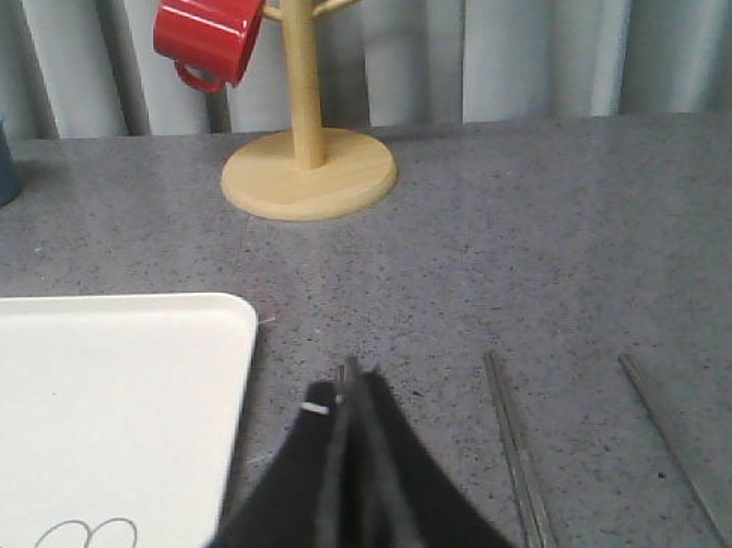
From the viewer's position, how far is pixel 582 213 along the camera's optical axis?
1.848ft

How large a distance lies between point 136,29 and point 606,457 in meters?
0.528

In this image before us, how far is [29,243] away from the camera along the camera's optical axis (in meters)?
0.554

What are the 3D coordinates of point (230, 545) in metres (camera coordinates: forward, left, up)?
(0.073, 0.013, -0.026)

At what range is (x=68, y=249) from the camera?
547 mm

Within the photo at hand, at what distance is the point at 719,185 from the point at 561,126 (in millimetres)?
150

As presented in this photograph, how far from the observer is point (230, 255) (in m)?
0.533

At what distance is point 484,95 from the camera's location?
2.264 feet

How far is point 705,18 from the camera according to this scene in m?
0.661

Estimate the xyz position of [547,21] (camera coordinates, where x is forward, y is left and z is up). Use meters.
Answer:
(0.656, -0.161, 0.224)

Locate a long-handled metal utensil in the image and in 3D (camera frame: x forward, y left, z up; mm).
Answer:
(687,484), at (365, -152, -99)

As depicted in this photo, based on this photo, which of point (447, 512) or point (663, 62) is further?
point (663, 62)

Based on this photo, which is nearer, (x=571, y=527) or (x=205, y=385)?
(x=571, y=527)

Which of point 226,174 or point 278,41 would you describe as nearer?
point 226,174

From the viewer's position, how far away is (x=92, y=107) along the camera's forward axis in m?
0.696

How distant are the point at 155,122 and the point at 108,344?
1.066ft

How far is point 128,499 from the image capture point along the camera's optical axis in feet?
1.196

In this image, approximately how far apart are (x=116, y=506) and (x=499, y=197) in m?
0.363
